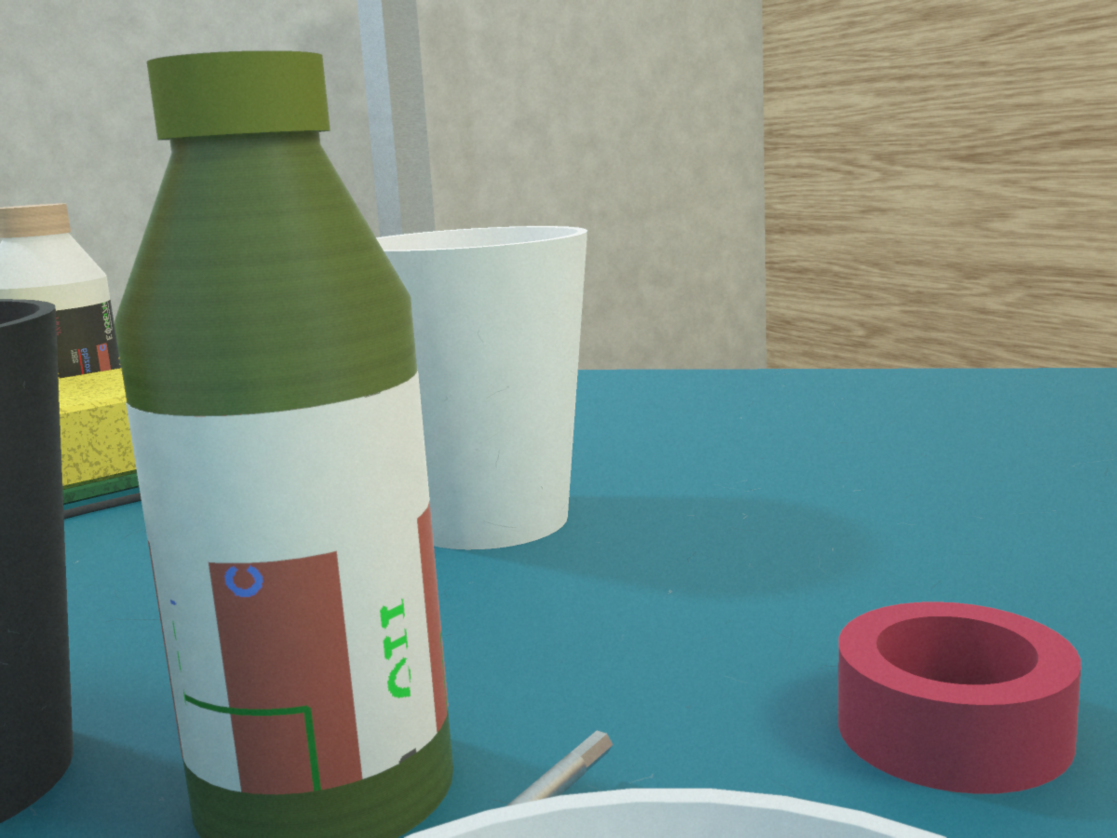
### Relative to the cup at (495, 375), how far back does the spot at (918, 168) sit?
The gap is 2545 millimeters.

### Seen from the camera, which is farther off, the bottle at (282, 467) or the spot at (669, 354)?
Probably the spot at (669, 354).

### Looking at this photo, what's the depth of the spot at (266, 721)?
Depth: 195 millimeters.

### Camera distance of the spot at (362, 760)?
Somewhere near 201 millimeters.

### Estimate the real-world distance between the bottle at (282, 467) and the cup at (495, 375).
About 156 millimeters apart.

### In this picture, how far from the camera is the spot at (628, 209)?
I'd say 3194 millimeters.

